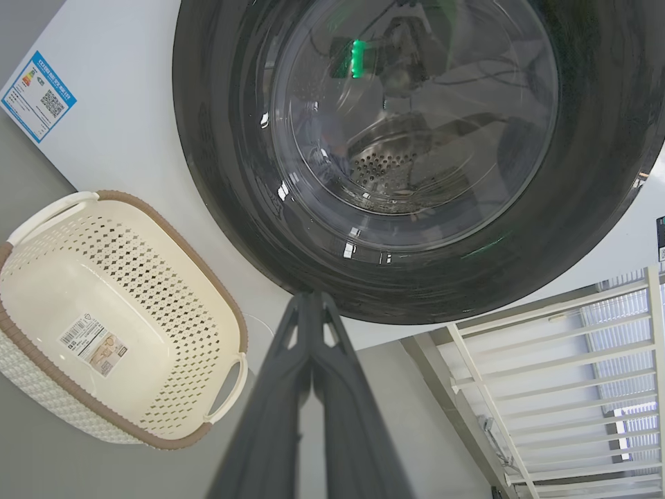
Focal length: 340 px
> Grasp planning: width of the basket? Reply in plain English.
About 0.284 metres across.
